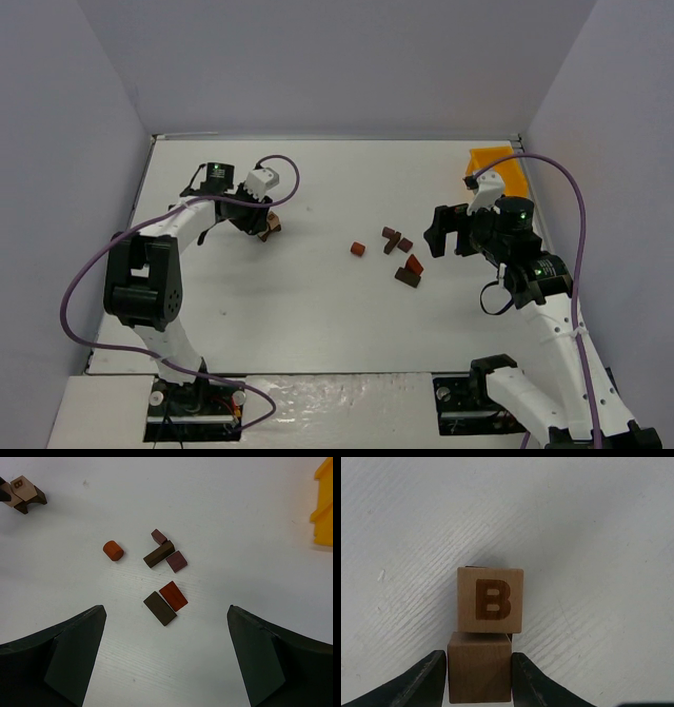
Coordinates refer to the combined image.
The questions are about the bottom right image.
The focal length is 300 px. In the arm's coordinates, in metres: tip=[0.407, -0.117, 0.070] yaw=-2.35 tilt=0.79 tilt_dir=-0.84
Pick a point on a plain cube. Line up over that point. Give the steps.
Plain cube: pixel (479, 679)
Spot straight below the gripper: (478, 657)
Offset right in the picture ≈ 0.001 m
Offset up in the picture ≈ -0.008 m
Picture right, in the arm's axes = (cos(yaw), sin(yaw)) = (cos(-2.35), sin(-2.35)) = (-0.703, -0.711)
Picture up, in the arm's axes = (-sin(yaw), cos(yaw)) = (0.711, -0.703)
Move = offset right × picture right + offset up × picture up = 0.001 × (-0.703, -0.711) + (-0.008) × (0.711, -0.703) = (-0.006, 0.005) m
New position = tip + move = (0.407, -0.117) + (-0.006, 0.005) = (0.401, -0.112) m
Distance to move = √((-0.006)² + 0.005²) = 0.008 m
Already lined up (within 0.02 m)? 0.008 < 0.02, so yes
